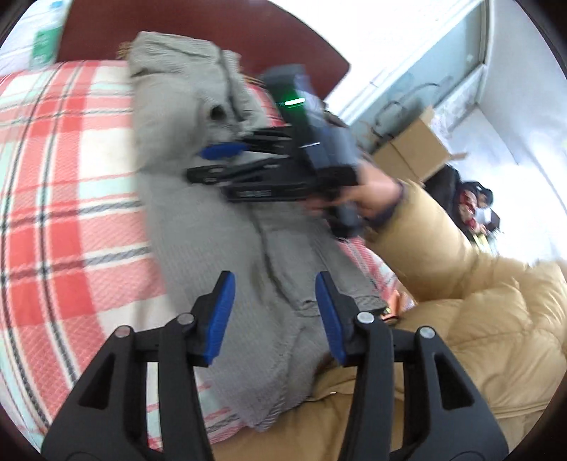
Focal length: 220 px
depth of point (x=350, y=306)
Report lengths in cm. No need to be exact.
Roughly 9 cm.
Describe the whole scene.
A grey garment lies on a bed with a red, white and pale green plaid cover, and a dark headboard stands behind it. Someone in a tan puffy jacket reaches in from the right holding a black device, while a black gripper with blue tips shows at the bottom. A cardboard box and some clutter sit in the background on the right.
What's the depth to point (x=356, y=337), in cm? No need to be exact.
Roughly 7 cm.
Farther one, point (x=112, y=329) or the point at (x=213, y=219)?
The point at (x=213, y=219).
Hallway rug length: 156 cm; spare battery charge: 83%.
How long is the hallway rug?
156 cm
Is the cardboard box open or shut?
Open
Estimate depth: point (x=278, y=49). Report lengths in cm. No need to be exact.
Roughly 43 cm.
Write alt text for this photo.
A person in a tan puffy jacket holds a black handheld gripper device over a grey garment on a plaid-covered bed.
